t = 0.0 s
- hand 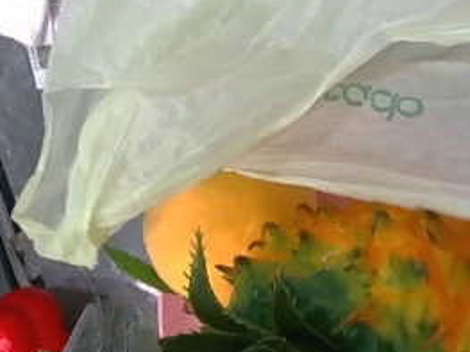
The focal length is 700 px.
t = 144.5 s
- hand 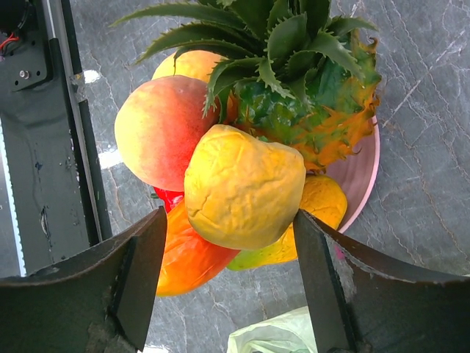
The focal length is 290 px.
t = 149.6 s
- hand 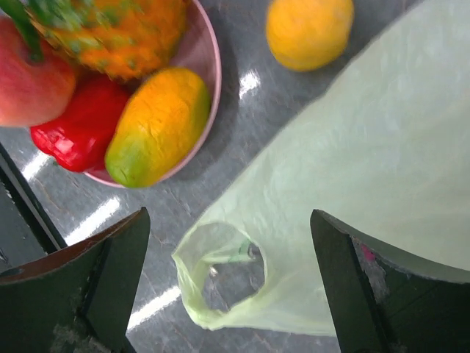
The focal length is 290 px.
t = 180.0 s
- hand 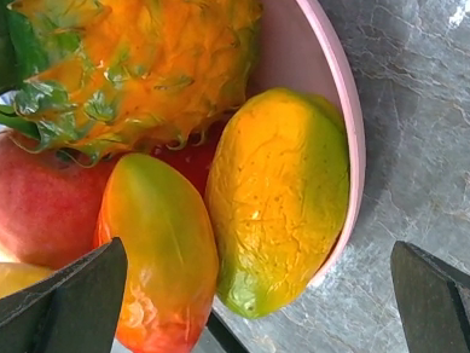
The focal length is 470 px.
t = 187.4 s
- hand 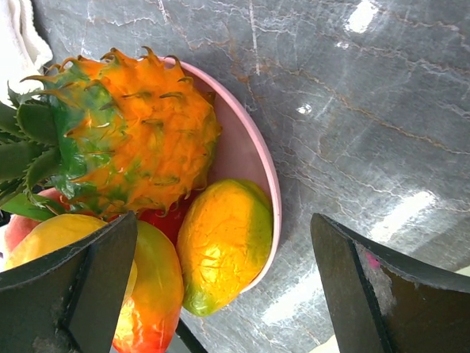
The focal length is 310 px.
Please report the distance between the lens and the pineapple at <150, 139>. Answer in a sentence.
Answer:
The depth is 15.9 cm.
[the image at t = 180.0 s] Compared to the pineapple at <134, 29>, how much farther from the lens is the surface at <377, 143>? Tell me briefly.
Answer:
by 4.1 cm
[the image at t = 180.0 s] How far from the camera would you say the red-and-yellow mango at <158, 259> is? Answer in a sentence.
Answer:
It's 17.5 cm away.
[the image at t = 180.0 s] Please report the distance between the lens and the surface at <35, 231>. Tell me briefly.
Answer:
Close to 20.5 cm.
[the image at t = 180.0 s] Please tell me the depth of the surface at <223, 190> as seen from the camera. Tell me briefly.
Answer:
Estimated at 19.2 cm.
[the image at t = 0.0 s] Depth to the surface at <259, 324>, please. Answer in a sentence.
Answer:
The camera is 20.6 cm from the surface at <259, 324>.
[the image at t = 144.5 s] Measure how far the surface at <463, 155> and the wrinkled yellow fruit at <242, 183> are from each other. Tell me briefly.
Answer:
Close to 20.5 cm.
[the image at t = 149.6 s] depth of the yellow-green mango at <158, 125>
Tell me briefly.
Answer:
Roughly 21.4 cm from the viewpoint.
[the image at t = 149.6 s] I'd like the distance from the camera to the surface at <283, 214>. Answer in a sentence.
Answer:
The camera is 22.7 cm from the surface at <283, 214>.
